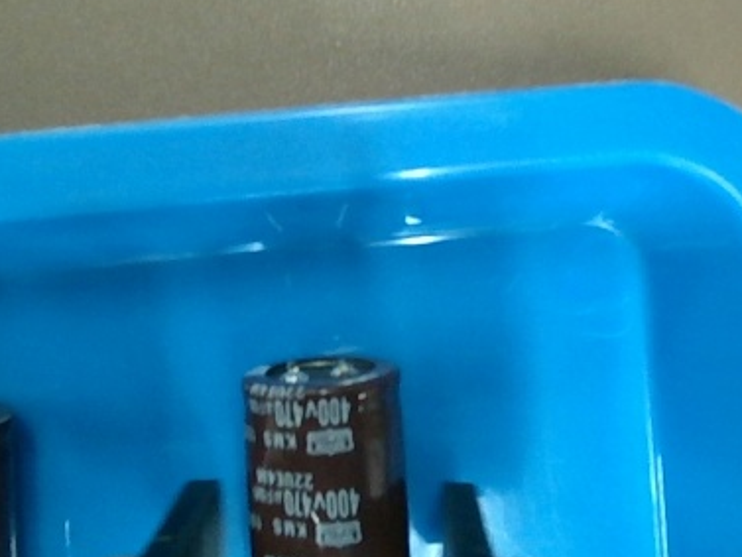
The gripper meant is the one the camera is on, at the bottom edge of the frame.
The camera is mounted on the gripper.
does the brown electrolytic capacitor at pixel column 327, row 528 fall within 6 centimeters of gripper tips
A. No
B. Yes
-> B.
